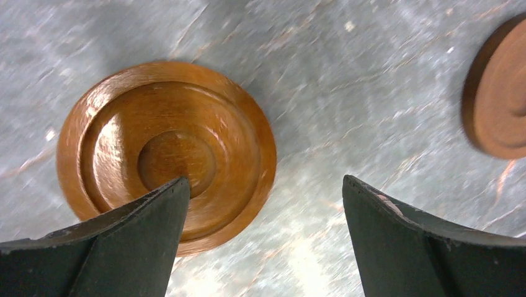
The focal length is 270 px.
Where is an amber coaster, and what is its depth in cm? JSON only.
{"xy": [167, 123], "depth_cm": 13.7}
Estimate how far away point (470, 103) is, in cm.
18.9
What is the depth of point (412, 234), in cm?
7.8
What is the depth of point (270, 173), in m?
0.16
